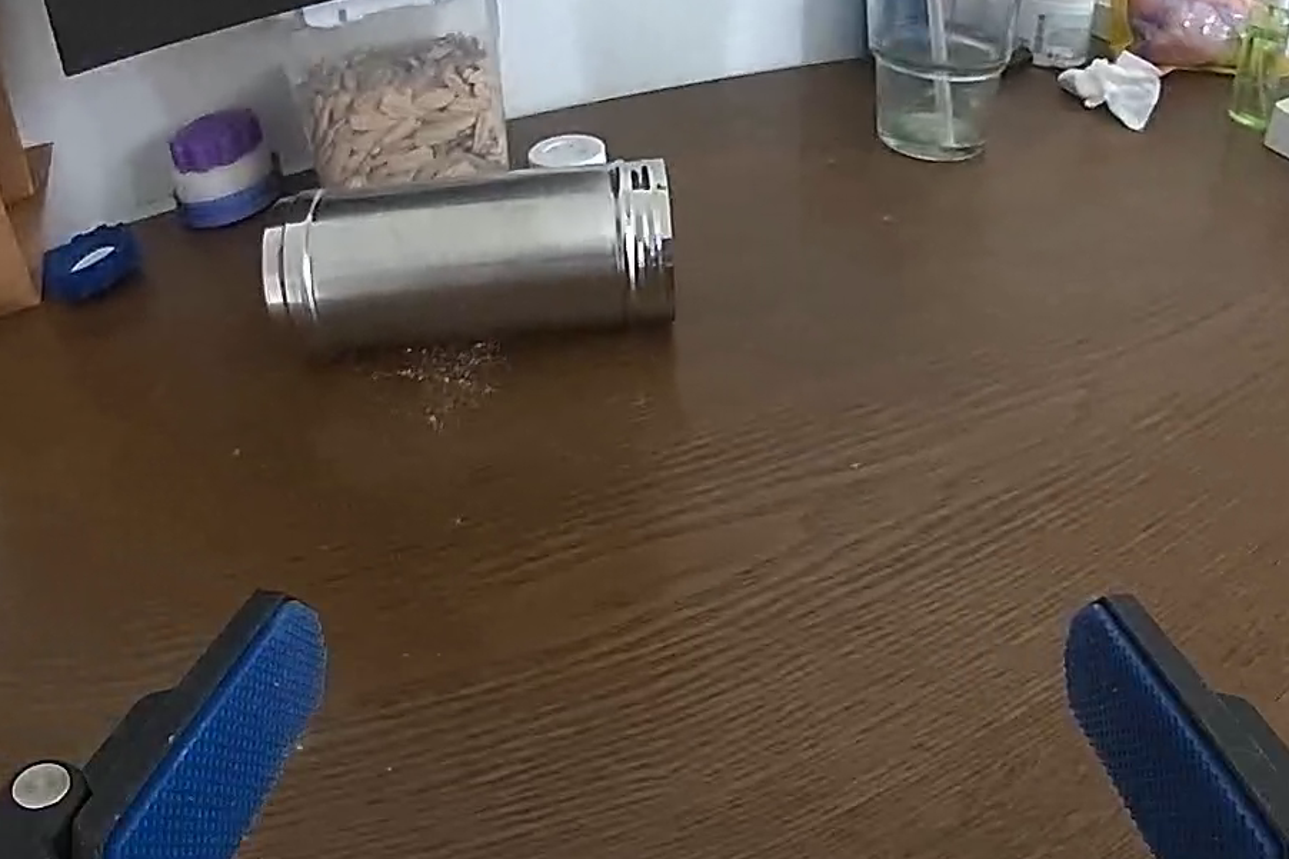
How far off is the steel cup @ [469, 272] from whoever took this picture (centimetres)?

32.1cm

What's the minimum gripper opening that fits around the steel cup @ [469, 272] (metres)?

0.061m

